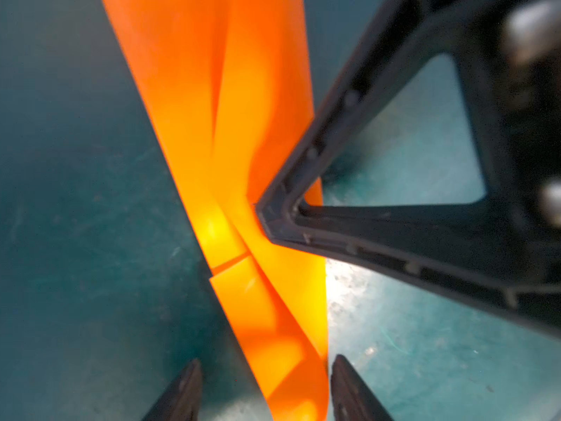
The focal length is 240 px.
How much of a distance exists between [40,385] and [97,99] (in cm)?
9.9

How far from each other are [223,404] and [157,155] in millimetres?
99

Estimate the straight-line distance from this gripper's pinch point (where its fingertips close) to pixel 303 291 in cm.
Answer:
3.0

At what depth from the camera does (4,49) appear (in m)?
0.075

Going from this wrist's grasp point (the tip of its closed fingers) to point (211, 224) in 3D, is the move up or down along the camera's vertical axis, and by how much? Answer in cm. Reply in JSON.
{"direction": "up", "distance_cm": 5.1}

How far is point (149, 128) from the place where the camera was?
0.283ft

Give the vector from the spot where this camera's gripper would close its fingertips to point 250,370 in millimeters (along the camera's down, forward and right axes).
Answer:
(9, 7, -7)

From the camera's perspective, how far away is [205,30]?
85mm

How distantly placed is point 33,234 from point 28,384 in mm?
52

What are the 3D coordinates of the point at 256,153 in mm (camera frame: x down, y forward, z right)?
(-20, 92, -10)

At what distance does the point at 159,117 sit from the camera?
8.4cm

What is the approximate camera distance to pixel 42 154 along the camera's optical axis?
0.255 feet

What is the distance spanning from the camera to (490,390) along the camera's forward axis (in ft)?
0.439

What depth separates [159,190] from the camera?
0.088 metres

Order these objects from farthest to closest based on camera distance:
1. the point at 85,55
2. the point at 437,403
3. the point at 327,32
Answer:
the point at 437,403 → the point at 327,32 → the point at 85,55

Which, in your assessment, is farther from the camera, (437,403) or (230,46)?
(437,403)

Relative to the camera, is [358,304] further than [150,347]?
Yes

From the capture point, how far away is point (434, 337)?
12.3cm

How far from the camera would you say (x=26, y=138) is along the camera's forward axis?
0.077 metres

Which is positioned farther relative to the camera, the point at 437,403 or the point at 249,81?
the point at 437,403

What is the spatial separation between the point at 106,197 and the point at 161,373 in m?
0.068

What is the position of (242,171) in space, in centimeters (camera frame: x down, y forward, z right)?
(-1.4, 9.2, -1.5)

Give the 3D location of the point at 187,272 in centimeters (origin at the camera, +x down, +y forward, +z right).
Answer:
(2.3, 9.1, -3.7)

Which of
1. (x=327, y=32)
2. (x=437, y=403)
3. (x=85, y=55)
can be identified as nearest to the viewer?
(x=85, y=55)

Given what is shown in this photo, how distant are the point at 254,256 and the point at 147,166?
0.052 meters

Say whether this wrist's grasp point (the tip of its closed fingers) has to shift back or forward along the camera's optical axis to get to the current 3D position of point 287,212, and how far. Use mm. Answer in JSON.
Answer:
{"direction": "back", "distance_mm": 17}
